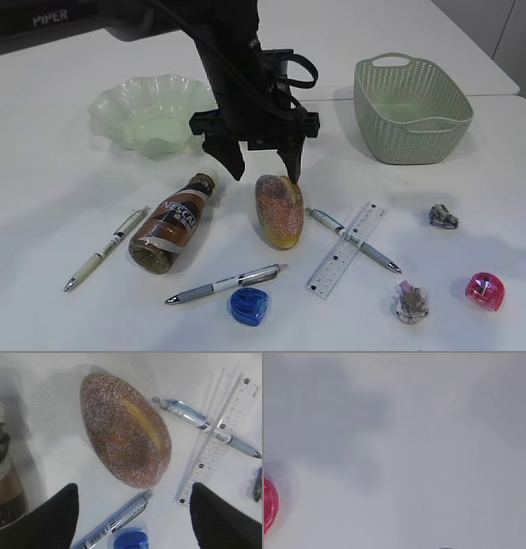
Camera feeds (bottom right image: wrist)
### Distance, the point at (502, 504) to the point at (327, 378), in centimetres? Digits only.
13.2

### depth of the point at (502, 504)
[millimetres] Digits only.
291

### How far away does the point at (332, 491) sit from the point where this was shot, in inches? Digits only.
10.6

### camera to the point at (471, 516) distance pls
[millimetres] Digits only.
287

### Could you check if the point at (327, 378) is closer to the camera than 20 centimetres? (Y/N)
N

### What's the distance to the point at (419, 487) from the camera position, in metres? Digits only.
0.281

